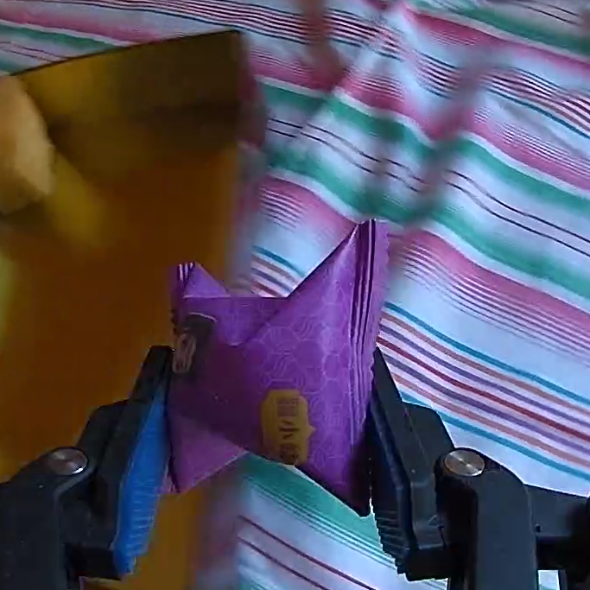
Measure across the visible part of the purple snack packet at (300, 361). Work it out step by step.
Physical span: about 3.9 cm
Opposite edges: (175, 353), (371, 367)
Span in the image = sqrt((371 - 175)^2 + (367 - 353)^2) = 196 px
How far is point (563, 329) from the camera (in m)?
0.201
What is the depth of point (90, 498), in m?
0.073
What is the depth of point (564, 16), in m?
0.306
